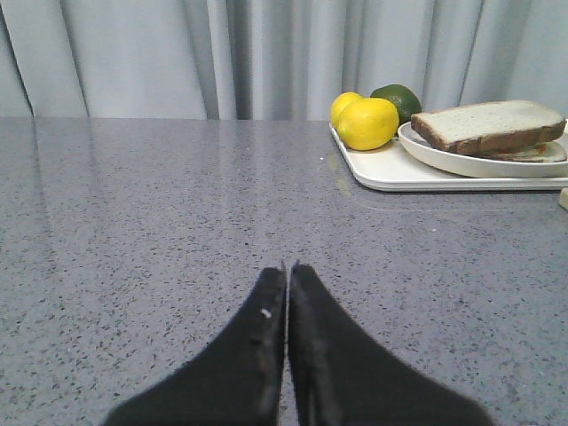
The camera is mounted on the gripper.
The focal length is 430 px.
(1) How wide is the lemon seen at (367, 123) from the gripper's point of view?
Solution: 74 mm
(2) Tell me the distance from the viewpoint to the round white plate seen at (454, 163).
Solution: 431 mm
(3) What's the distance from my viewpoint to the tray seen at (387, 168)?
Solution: 480 mm
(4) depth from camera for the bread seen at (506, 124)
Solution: 457 mm
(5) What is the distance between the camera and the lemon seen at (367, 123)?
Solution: 509 mm
